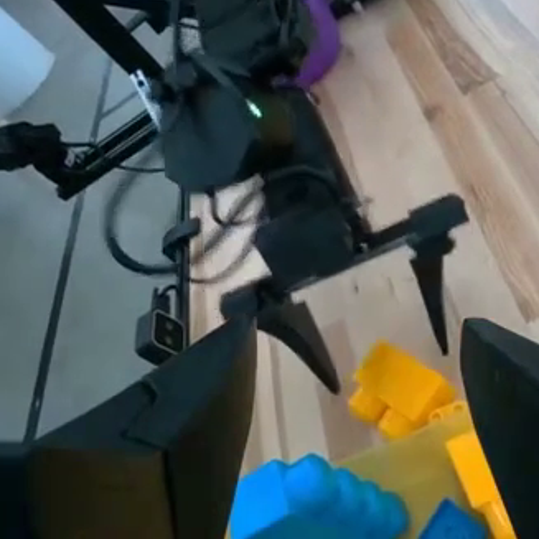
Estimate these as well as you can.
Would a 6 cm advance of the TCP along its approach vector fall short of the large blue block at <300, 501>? Yes.
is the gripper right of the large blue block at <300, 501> Yes.
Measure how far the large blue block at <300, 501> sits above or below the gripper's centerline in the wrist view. Down by 16.5 cm.
